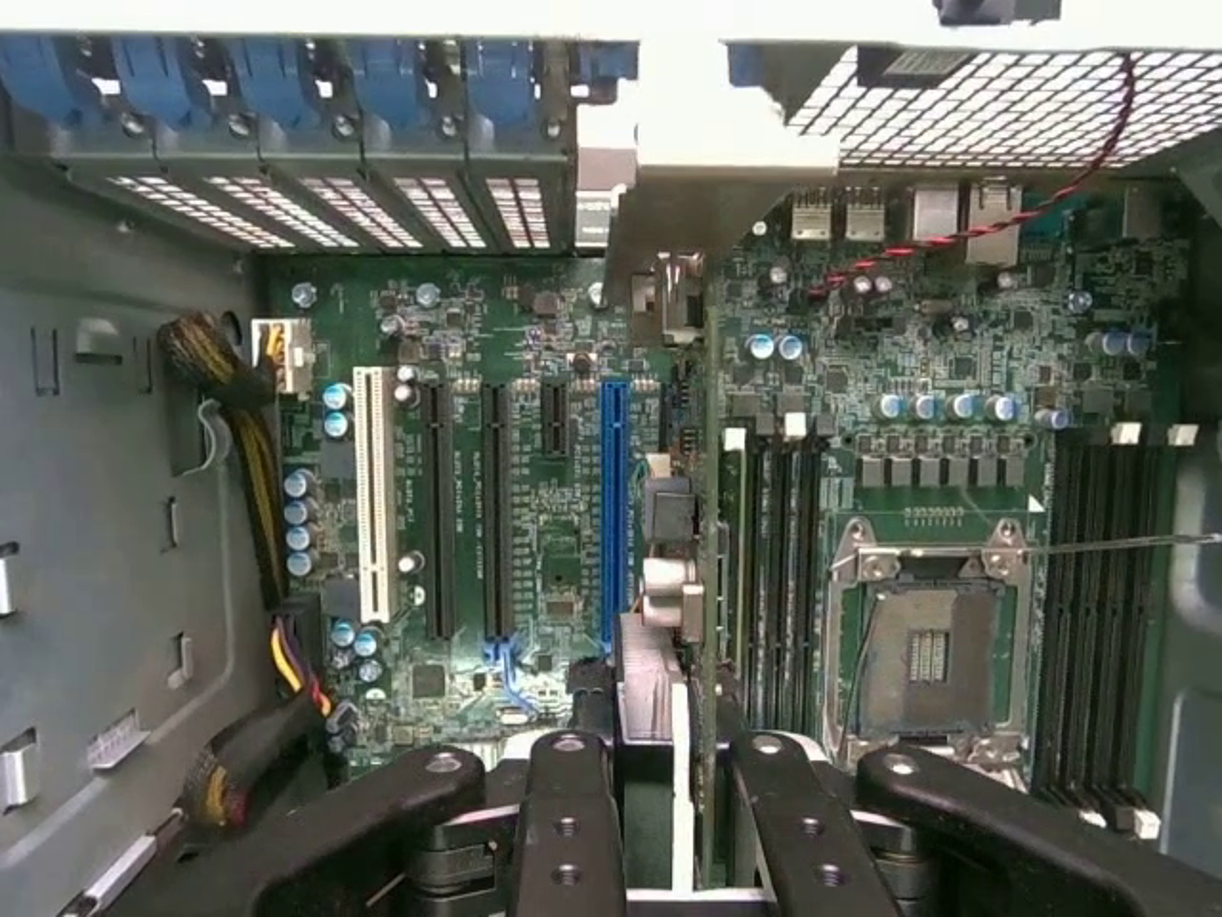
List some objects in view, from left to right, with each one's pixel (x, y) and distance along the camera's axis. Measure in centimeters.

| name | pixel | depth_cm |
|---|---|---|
| blue plastic clip | [42, 75] | 13.2 |
| blue plastic clip | [159, 79] | 13.3 |
| blue plastic clip | [273, 75] | 13.3 |
| white expansion slot | [373, 400] | 24.7 |
| blue plastic clip | [384, 71] | 13.3 |
| black memory slot | [436, 407] | 25.6 |
| green motherboard | [474, 438] | 26.2 |
| black memory slot | [495, 398] | 25.7 |
| blue plastic clip | [499, 85] | 13.6 |
| black expansion slot | [554, 394] | 25.3 |
| blue plastic clip | [610, 60] | 13.9 |
| blue expansion slot | [613, 417] | 25.9 |
| blue plastic clip | [745, 62] | 13.2 |
| black memory slot | [757, 455] | 25.9 |
| black memory slot | [776, 591] | 26.9 |
| black memory slot | [808, 572] | 26.9 |

